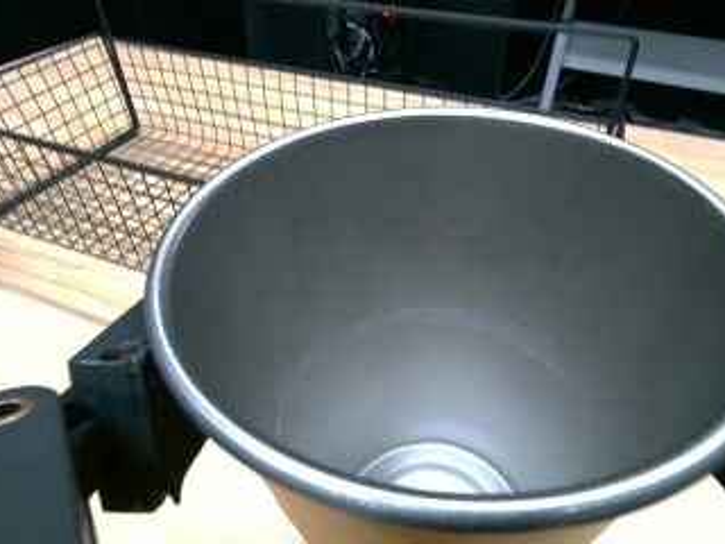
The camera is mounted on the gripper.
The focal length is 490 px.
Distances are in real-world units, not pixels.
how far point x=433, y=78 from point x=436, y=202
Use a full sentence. In the real scene, point x=433, y=78 and point x=436, y=202 are separated by 1864 mm, point to point.
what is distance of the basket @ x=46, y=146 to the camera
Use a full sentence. The camera's distance to the basket @ x=46, y=146 comes out to 244 mm.
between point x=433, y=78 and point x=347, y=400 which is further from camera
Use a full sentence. Of point x=433, y=78 and point x=347, y=400, the camera is farther from point x=433, y=78.
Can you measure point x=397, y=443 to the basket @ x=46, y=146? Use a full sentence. The distance from point x=397, y=443 to the basket @ x=46, y=146 is 222 mm.
